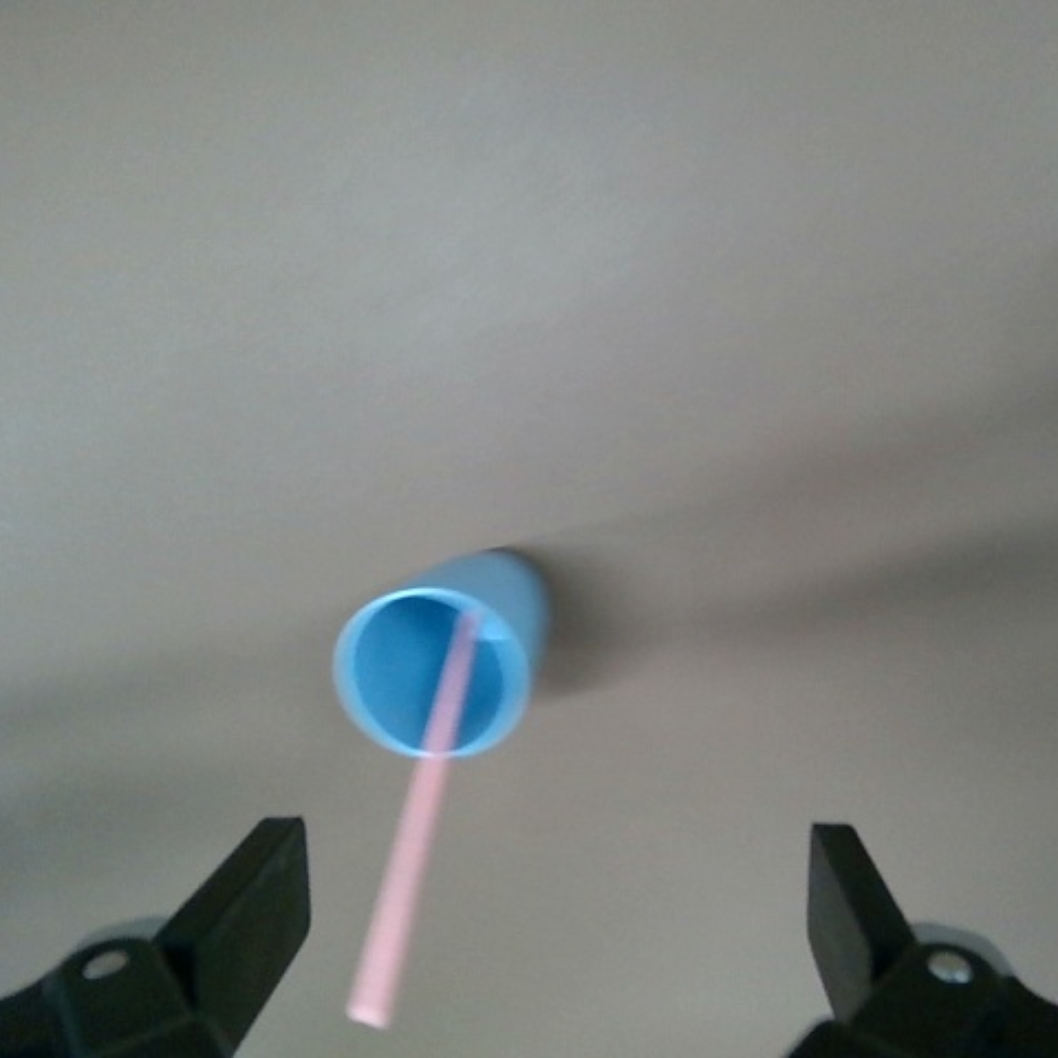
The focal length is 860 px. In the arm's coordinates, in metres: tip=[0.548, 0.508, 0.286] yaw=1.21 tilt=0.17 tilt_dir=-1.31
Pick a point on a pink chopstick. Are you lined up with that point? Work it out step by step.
Pink chopstick: at (366, 1008)
Where the gripper would land: (676, 527)
Gap right in the image ≈ -0.083 m
Gap up in the image ≈ -0.111 m
Image right, in the arm's axes = (cos(yaw), sin(yaw)) = (cos(1.21), sin(1.21)) = (0.353, 0.936)
Image up, in the arm's axes = (-sin(yaw), cos(yaw)) = (-0.936, 0.353)
Move = gap right · image right + gap up · image up = -0.083 · (0.353, 0.936) + (-0.111) · (-0.936, 0.353) = (0.075, -0.117) m
Target = tip + move = (0.548, 0.508) + (0.075, -0.117) = (0.623, 0.391) m
Distance to move = √(0.075² + (-0.117)²) = 0.139 m
Lined up (within 0.02 m)? 0.139 ≥ 0.02, so no
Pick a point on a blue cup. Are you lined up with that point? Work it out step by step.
Blue cup: at (391, 649)
Where the gripper would land: (676, 527)
Gap right in the image ≈ -0.133 m
Gap up in the image ≈ -0.048 m
Image right, in the arm's axes = (cos(yaw), sin(yaw)) = (cos(1.21), sin(1.21)) = (0.353, 0.936)
Image up, in the arm's axes = (-sin(yaw), cos(yaw)) = (-0.936, 0.353)
Move = gap right · image right + gap up · image up = -0.133 · (0.353, 0.936) + (-0.048) · (-0.936, 0.353) = (-0.002, -0.141) m
Target = tip + move = (0.548, 0.508) + (-0.002, -0.141) = (0.546, 0.367) m
Distance to move = √((-0.002)² + (-0.141)²) = 0.141 m
Lined up (within 0.02 m)? 0.141 ≥ 0.02, so no
